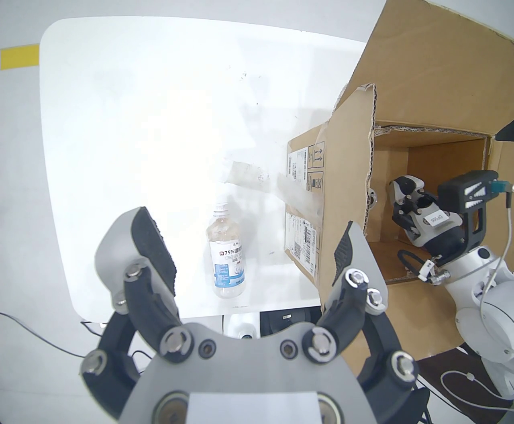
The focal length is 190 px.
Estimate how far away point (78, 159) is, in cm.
33.6
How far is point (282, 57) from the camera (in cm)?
35.5
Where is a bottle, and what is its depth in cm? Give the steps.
Location: (222, 233)
Endpoints: (219, 201), (231, 297)
Size in the image = √((231 − 219)² + (297 − 201)²) = 97 px
Real size ≈ 18.5 cm
Distance from the camera = focal length × real size ÷ size in the image = 190 × 18.5 ÷ 97 = 36.2 cm
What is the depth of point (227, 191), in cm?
38.9
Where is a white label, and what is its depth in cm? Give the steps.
Location: (225, 253)
Endpoints: (225, 241), (230, 286)
Size in the image = √((230 − 225)² + (286 − 241)²) = 45 px
Real size ≈ 8.8 cm
Distance from the camera = focal length × real size ÷ size in the image = 190 × 8.8 ÷ 45 = 37.2 cm
